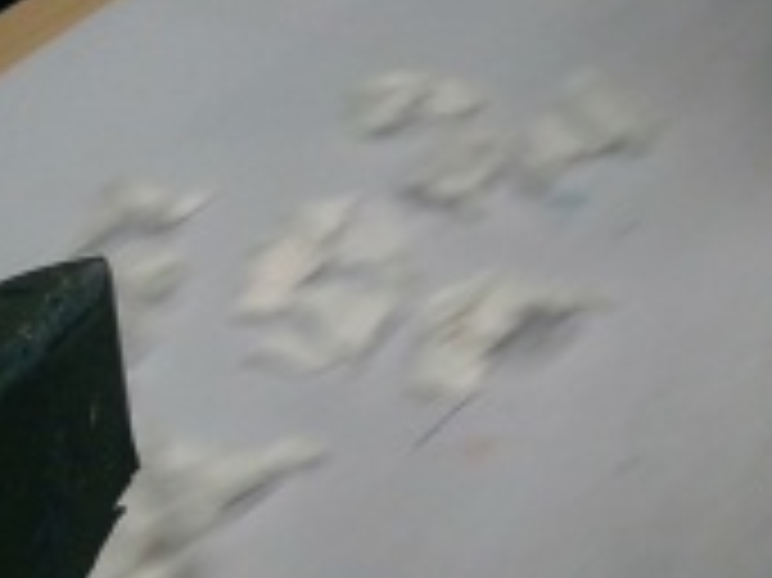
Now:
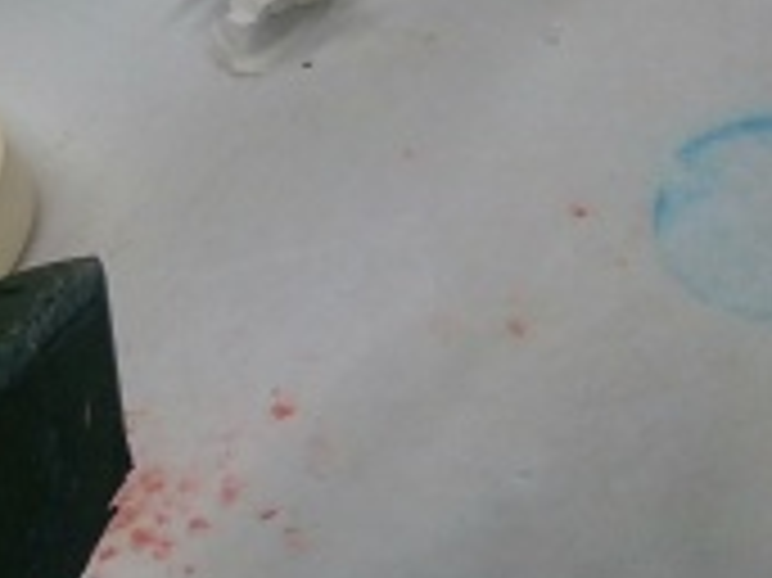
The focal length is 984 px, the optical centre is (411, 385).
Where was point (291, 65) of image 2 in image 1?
out of view
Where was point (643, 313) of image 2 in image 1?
out of view
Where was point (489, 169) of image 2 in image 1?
out of view
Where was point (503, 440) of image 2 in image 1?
out of view
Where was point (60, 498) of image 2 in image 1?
on the gripper
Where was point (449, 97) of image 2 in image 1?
out of view
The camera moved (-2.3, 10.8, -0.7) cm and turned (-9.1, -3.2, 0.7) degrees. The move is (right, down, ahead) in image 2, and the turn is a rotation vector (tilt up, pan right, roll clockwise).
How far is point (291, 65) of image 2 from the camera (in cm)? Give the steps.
Match in image 1: out of view, so can't triangulate
Depth by eye: about 23.7 cm
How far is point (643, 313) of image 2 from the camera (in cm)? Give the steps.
Match in image 1: out of view, so can't triangulate
Depth by eye: about 17.6 cm
